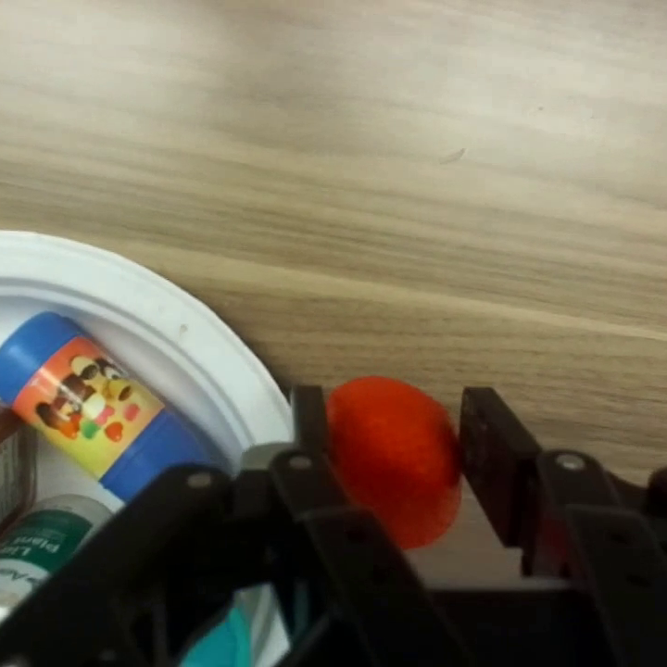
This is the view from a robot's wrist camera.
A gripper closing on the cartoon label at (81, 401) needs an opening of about 4 cm.
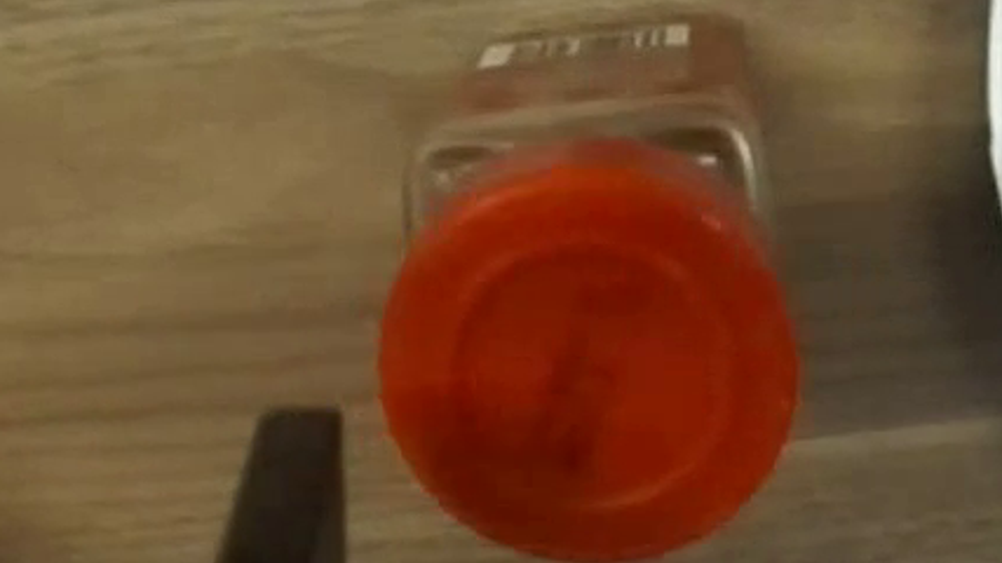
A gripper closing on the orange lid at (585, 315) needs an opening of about 4 cm.
